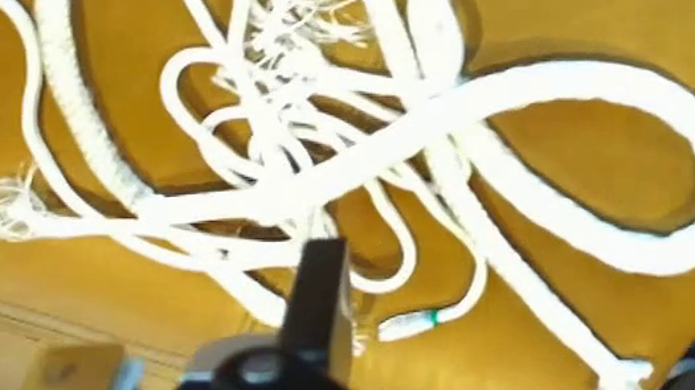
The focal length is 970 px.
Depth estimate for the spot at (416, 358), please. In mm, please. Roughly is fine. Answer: about 510 millimeters
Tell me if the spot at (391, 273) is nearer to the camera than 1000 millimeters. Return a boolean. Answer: true
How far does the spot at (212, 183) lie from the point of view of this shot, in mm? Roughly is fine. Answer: about 476 millimeters
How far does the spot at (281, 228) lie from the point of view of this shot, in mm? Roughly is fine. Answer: about 482 millimeters
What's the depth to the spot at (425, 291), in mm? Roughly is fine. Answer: about 493 millimeters
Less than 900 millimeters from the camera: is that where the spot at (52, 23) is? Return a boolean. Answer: true
